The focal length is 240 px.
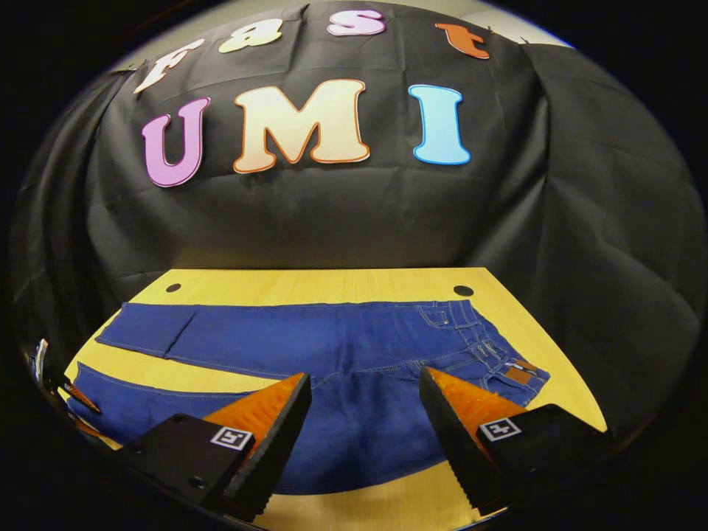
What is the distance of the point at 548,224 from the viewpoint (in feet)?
1.84

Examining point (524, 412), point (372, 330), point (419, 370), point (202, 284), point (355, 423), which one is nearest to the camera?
point (524, 412)

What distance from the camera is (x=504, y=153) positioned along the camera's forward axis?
1.590 ft

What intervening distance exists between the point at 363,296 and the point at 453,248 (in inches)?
11.56

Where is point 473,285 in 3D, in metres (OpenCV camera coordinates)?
(0.281, 0.053, 0.506)

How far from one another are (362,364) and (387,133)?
1.740 ft

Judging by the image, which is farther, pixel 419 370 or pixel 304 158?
pixel 304 158

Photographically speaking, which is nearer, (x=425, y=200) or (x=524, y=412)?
(x=524, y=412)

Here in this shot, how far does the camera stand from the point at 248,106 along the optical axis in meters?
0.39

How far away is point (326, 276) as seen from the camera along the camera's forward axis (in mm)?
555

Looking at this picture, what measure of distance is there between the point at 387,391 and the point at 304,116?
0.60m

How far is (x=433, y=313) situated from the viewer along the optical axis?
41.3 centimetres

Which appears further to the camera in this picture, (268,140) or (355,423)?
(268,140)

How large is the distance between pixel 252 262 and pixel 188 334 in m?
0.27

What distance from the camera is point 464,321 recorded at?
382 millimetres

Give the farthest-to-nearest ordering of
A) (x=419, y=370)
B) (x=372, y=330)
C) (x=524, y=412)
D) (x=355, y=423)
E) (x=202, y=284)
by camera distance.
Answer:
(x=202, y=284)
(x=372, y=330)
(x=419, y=370)
(x=355, y=423)
(x=524, y=412)

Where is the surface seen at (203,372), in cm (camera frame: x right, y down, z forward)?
(-23.3, 18.3, 27.4)

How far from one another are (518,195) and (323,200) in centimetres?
55.6

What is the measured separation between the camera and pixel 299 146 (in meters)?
0.45

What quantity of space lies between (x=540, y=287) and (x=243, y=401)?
87.1cm

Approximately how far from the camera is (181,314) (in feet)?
1.30

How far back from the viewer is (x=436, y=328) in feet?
1.22

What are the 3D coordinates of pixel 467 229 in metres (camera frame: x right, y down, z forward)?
(0.298, -0.109, 0.567)
